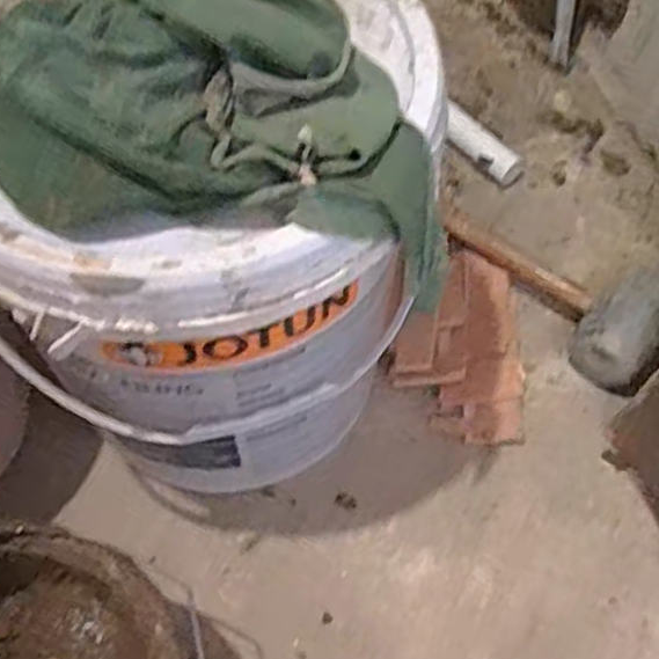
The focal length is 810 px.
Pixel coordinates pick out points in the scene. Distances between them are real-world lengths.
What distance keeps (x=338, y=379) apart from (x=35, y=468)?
0.334 m

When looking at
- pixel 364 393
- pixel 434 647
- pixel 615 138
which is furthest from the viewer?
pixel 615 138

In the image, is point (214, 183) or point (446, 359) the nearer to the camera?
point (214, 183)

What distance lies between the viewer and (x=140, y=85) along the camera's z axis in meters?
0.398

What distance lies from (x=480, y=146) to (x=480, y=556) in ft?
1.403

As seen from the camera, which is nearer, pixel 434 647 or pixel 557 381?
pixel 434 647

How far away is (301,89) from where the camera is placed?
41.3 cm

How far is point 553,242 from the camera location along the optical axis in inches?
31.92

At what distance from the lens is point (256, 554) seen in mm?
659

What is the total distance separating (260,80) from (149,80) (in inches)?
2.09

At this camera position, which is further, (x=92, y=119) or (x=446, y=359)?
(x=446, y=359)

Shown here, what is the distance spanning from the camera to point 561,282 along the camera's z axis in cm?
72.3

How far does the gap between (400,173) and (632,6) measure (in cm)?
52.2

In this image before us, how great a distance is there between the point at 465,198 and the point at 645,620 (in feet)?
1.487

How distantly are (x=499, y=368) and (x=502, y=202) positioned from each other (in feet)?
0.744

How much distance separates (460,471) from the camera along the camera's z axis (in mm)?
688

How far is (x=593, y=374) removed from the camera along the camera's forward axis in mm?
685

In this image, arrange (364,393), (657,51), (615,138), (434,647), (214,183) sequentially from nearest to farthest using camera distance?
(214,183)
(434,647)
(364,393)
(657,51)
(615,138)

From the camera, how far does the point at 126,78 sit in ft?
1.302

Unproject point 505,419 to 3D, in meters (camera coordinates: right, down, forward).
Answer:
(0.154, 0.079, 0.699)

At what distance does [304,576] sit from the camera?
65.0 centimetres

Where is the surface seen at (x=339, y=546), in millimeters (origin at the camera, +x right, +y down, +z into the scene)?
(9, 180, 662)

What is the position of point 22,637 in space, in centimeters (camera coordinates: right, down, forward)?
(-20.0, 20.1, 52.4)
